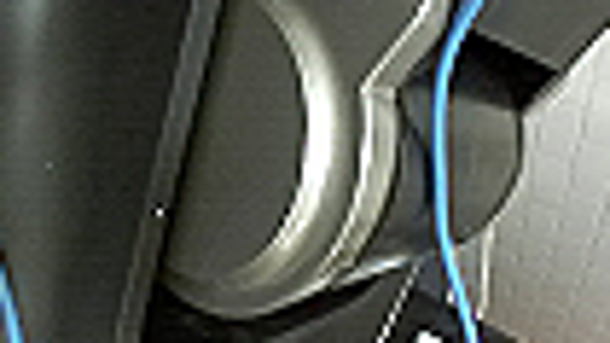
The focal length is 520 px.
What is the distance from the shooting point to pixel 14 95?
0.157m

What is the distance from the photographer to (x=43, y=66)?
16.0cm

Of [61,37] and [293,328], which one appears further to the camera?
[293,328]

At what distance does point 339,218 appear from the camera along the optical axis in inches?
6.01

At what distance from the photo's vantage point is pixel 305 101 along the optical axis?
0.496 ft

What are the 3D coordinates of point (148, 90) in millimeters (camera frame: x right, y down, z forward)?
(-50, -26, 164)

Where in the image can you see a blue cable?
(444, 183)

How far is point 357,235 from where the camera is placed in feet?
0.520

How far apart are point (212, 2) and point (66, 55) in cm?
5.0

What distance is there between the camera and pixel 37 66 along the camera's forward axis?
0.159 m

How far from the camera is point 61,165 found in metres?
0.169

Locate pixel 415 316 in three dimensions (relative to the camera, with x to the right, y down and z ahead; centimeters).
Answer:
(18.6, 24.8, 90.5)

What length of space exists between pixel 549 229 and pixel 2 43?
136.7 cm

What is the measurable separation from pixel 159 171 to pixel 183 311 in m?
0.091

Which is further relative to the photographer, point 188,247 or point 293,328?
point 293,328

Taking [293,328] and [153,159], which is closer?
[153,159]

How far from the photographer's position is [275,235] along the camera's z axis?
6.18 inches

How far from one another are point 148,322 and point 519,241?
1.359m
